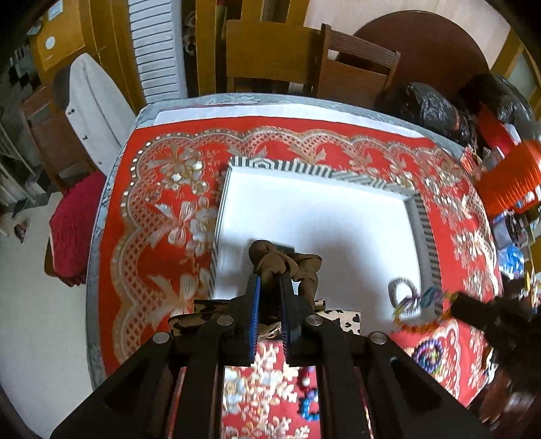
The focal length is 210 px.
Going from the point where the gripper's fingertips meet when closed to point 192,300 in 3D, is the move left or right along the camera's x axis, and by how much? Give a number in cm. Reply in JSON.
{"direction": "left", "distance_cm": 9.2}

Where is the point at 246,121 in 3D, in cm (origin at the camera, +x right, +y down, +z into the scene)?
(-4.7, -20.3, 36.3)

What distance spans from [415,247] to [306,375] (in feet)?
0.875

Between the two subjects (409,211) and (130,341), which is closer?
(130,341)

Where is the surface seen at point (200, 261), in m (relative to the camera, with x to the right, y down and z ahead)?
(-0.087, 0.043, 0.243)

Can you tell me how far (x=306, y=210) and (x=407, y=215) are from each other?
0.199m

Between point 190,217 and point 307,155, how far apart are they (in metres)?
0.220

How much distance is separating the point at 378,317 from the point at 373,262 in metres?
0.080

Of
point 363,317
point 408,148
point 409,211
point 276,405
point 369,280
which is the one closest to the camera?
point 276,405

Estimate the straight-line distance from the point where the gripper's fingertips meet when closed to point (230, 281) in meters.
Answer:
0.119

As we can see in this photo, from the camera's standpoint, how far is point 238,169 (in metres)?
0.289

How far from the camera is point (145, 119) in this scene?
0.341 m

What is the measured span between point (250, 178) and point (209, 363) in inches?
10.68

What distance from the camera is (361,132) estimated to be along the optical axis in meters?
0.406

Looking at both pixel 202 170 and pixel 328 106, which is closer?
pixel 202 170

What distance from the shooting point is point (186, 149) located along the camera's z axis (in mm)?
313

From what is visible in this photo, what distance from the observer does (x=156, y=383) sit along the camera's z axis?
0.044 m

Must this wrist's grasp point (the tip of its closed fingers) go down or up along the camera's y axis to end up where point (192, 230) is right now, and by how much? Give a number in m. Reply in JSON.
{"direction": "up", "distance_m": 0.030}

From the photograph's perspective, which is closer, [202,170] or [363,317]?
[363,317]

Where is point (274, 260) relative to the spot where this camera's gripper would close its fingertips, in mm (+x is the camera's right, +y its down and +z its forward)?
(3, -13, 3)

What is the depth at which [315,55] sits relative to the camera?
0.592 m

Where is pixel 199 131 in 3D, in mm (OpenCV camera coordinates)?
(-131, -176, 338)

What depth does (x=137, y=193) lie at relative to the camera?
0.880 feet

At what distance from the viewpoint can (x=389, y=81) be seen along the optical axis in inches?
25.61

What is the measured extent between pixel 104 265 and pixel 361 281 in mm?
356

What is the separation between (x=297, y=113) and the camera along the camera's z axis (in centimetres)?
39.6

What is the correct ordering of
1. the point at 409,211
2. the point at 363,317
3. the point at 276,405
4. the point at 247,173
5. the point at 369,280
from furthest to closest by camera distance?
the point at 409,211 → the point at 247,173 → the point at 369,280 → the point at 363,317 → the point at 276,405
